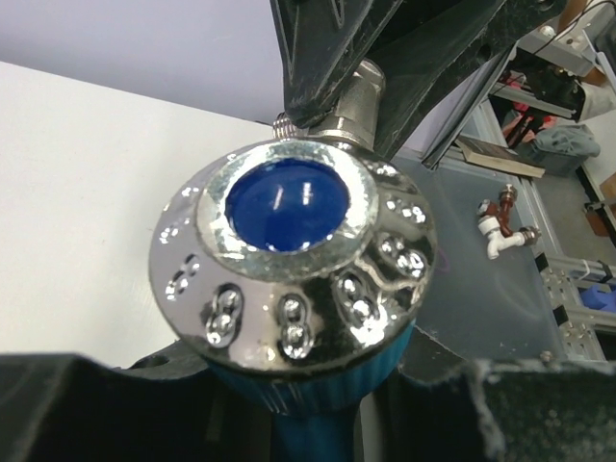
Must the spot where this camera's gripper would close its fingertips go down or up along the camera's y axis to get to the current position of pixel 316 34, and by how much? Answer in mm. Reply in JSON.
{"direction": "up", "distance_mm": 87}

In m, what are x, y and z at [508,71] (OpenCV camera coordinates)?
(0.660, -0.524, 1.328)

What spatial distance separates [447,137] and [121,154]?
2.009ft

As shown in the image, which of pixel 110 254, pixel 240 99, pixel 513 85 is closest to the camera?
pixel 110 254

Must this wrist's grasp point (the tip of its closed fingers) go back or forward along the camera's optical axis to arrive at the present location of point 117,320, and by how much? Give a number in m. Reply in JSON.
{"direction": "forward", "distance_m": 0.395}

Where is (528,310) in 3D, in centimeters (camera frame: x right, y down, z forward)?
(40.9, 14.7, 74.3)

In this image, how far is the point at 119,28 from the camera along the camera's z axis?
754 millimetres

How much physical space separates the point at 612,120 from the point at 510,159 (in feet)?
6.817

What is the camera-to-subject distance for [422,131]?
2.864ft

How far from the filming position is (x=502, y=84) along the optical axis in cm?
131.0

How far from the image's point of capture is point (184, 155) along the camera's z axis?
0.743m

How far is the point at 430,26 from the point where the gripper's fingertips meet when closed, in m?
0.112

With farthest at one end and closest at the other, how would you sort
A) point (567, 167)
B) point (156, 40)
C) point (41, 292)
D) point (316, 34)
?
point (567, 167), point (156, 40), point (41, 292), point (316, 34)

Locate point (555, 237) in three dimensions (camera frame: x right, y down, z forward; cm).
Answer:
(54.0, 1.4, 87.1)

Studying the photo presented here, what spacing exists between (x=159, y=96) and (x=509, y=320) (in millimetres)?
796

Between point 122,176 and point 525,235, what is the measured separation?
748mm

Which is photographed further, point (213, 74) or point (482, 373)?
point (213, 74)

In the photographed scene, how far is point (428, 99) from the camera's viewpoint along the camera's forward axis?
16.2 centimetres

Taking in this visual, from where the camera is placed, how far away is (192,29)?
749 mm

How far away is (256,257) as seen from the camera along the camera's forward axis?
62 millimetres

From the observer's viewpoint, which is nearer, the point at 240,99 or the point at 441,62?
the point at 441,62

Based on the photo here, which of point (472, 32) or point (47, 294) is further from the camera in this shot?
point (47, 294)

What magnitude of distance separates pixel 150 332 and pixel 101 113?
0.423 meters

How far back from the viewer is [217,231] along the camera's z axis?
65mm

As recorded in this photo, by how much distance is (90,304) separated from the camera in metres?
0.549

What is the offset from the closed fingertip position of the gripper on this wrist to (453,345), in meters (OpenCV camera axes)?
(0.229, 0.165, 0.504)
